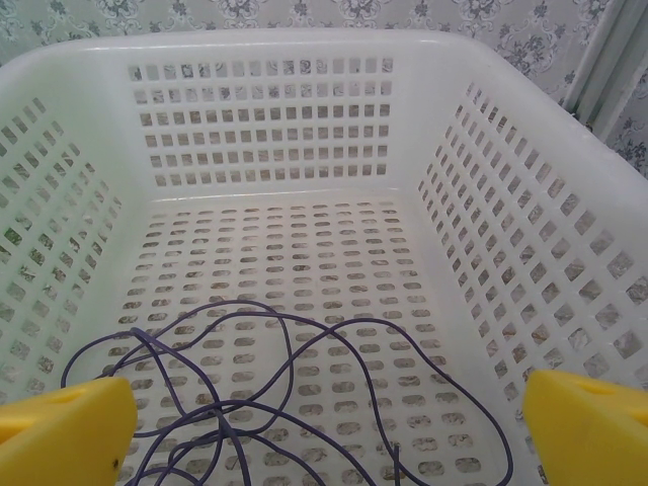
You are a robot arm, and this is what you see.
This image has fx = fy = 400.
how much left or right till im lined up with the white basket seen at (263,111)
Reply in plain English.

From here, 1.6 in to the left.

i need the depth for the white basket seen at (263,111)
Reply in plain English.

10.2 in or so.

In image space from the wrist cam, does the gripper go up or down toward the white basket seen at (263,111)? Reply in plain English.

Up.

